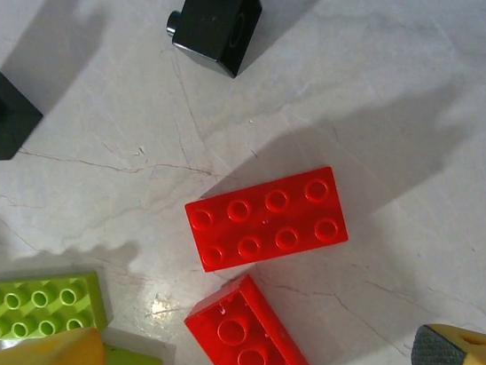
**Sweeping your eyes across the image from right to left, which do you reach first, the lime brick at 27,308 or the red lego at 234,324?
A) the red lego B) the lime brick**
A)

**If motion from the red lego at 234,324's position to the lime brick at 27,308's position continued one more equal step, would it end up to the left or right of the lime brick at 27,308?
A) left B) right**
A)

